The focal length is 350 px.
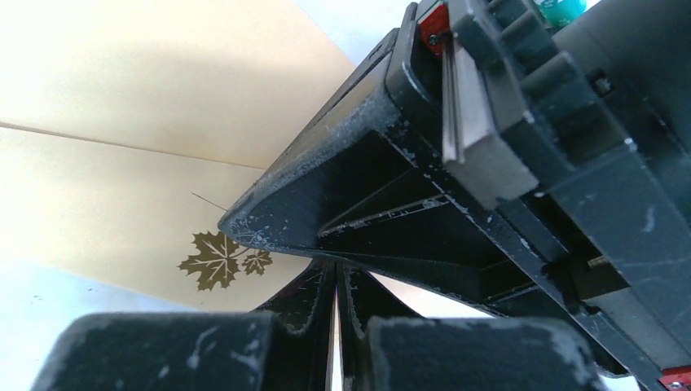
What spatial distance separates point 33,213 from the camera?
0.095m

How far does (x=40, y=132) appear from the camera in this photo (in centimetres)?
9.2

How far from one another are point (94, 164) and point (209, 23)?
0.177ft

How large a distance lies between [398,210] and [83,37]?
0.094m

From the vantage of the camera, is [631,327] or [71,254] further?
[71,254]

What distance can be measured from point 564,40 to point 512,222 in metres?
0.037

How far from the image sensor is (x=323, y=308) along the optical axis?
0.079m

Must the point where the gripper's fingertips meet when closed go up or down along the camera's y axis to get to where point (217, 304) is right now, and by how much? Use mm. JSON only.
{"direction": "down", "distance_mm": 19}

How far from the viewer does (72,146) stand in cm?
9.6

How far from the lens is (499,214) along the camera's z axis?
0.065 meters

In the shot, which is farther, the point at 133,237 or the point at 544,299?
the point at 133,237

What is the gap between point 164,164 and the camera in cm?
11.1

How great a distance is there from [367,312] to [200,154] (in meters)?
0.078

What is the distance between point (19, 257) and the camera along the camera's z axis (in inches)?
3.77

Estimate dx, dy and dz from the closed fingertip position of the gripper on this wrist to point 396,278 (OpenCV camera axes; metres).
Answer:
(0.018, 0.003, -0.049)

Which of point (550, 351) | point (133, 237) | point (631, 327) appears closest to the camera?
point (550, 351)

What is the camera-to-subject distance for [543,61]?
0.053 metres

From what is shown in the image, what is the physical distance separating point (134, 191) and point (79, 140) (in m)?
0.020

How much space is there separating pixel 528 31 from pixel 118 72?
10.2 centimetres

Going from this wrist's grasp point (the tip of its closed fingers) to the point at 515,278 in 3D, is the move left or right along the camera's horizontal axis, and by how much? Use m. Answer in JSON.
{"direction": "right", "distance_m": 0.047}

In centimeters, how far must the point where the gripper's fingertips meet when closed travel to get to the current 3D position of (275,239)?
4.3

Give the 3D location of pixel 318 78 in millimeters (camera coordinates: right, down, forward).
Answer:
(-10, -45, 132)

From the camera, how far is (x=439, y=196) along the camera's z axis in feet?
0.227

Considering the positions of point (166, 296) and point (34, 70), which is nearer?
point (34, 70)

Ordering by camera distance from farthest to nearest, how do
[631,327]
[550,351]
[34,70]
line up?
1. [34,70]
2. [631,327]
3. [550,351]

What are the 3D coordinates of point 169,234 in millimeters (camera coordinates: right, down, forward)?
(-58, 12, 115)

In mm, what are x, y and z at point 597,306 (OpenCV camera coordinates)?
(47, 20, 65)
